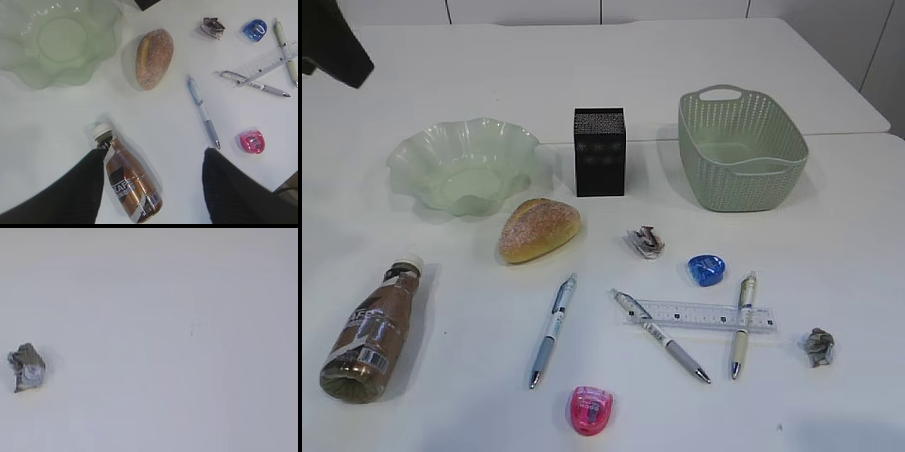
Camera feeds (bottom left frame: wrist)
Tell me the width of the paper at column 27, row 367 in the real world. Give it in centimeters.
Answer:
2.6
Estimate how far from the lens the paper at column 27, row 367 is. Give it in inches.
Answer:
15.4
